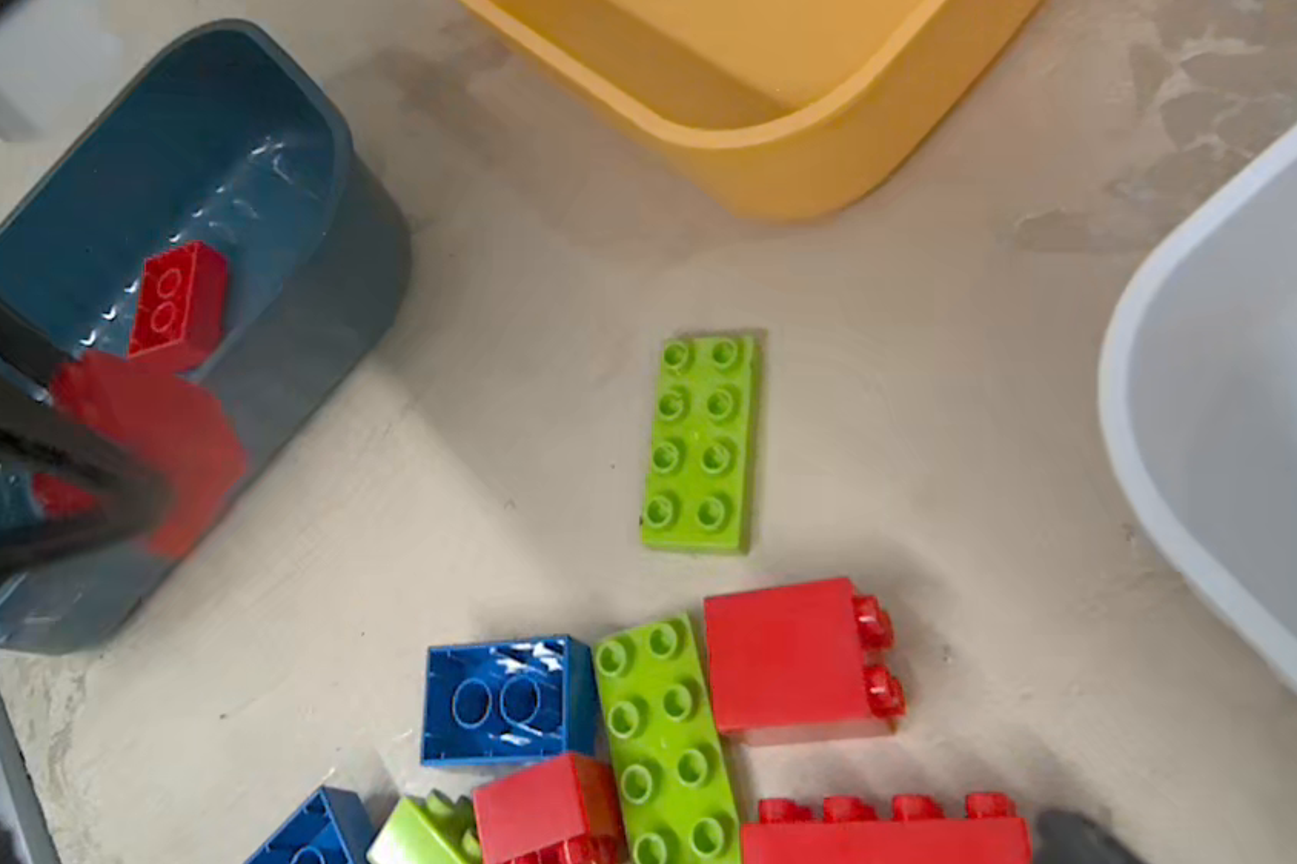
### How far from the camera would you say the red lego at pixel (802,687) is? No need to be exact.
Approximately 27 centimeters.

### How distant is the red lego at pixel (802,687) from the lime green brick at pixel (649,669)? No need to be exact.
Approximately 5 centimeters.

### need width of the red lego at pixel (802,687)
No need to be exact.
Approximately 4 centimeters.

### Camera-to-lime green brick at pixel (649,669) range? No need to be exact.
Approximately 30 centimeters.

